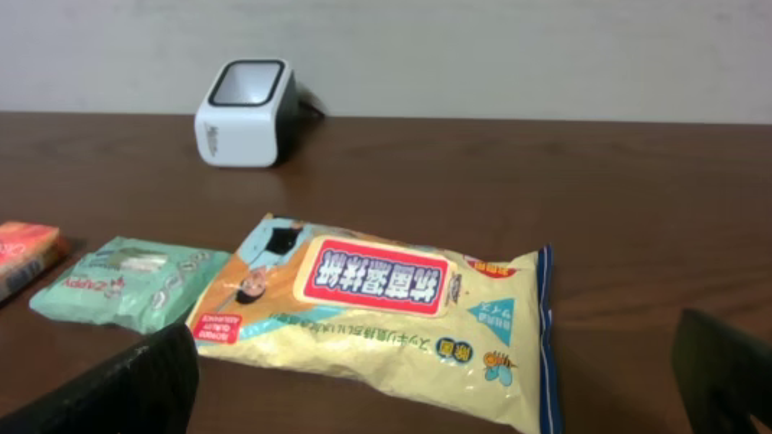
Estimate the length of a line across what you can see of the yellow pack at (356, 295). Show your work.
True size ≈ 19.8 cm
Endpoints: (229, 263), (549, 345)
Apparent size = √((549 - 229)² + (345 - 263)²) = 330 px
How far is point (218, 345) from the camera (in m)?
0.258
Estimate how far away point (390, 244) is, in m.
0.302
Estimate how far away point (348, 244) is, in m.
0.298
